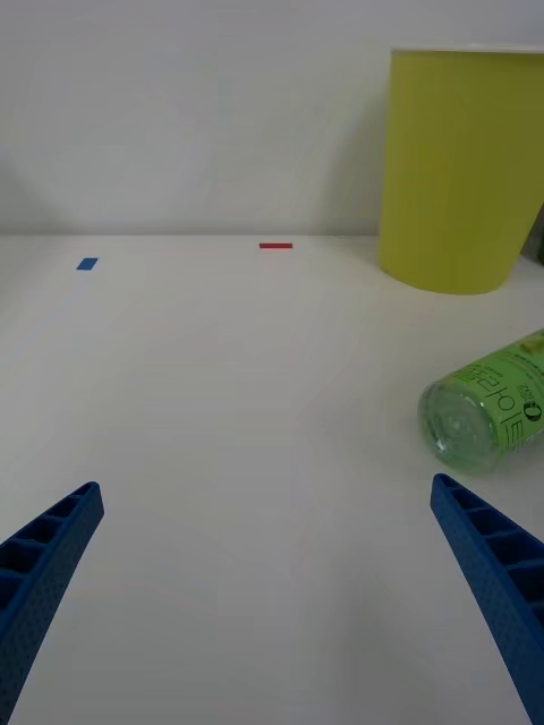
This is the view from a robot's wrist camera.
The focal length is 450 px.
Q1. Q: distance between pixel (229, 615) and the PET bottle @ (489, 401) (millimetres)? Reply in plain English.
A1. In the real scene, pixel (229, 615) and the PET bottle @ (489, 401) are separated by 189mm, point to point.

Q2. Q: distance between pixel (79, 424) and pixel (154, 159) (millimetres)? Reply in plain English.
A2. In the real scene, pixel (79, 424) and pixel (154, 159) are separated by 405mm, point to point.

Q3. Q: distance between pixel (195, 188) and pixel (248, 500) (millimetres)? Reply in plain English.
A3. In the real scene, pixel (195, 188) and pixel (248, 500) are separated by 471mm, point to point.

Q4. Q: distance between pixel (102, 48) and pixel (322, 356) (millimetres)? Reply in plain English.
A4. In the real scene, pixel (102, 48) and pixel (322, 356) are separated by 449mm, point to point.

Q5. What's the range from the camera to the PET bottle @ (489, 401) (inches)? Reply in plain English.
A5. The estimated depth of the PET bottle @ (489, 401) from the camera is 10.5in.

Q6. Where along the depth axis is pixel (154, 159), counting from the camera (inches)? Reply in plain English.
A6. From where the picture was taken, pixel (154, 159) is about 23.0in away.

